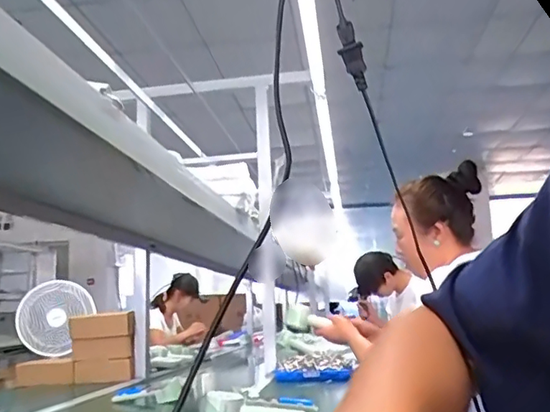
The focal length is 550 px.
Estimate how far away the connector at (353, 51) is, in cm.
59.1
